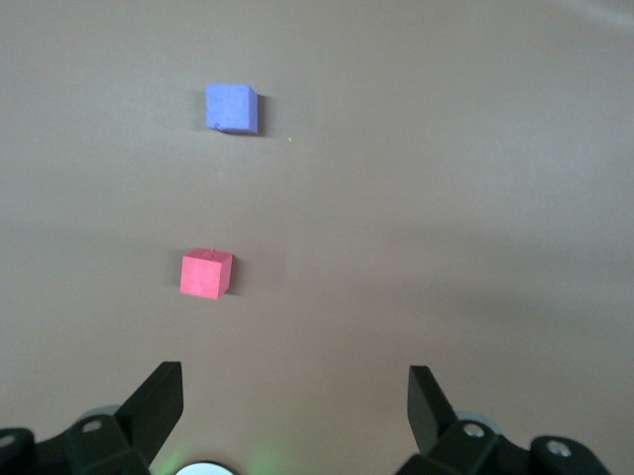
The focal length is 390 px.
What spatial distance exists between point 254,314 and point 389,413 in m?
0.294

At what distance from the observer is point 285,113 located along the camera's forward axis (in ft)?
1.923

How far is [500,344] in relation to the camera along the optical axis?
0.636 metres

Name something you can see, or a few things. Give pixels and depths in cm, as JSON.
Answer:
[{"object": "purple-blue cube", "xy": [232, 107], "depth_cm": 53.2}, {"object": "red-pink cube", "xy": [207, 275], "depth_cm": 57.9}]

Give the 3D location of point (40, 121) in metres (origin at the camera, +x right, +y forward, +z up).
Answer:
(-0.447, 0.607, 0.193)

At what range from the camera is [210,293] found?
58.4 centimetres

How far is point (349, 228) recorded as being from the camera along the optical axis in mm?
613

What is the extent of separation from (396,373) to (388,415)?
0.265ft

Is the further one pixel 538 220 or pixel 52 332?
pixel 52 332

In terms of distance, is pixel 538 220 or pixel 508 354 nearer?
pixel 538 220

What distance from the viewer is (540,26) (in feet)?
1.793

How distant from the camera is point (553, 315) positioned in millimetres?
622

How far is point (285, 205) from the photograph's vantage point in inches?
24.08

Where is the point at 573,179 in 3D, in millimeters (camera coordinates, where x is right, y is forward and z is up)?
(387, 582, 95)

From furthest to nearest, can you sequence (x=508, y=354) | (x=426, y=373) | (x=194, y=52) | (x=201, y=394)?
(x=201, y=394) > (x=508, y=354) > (x=194, y=52) > (x=426, y=373)

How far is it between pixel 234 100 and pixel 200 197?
0.168 meters

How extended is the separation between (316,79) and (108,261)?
45.3cm

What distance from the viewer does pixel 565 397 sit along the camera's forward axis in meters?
0.646
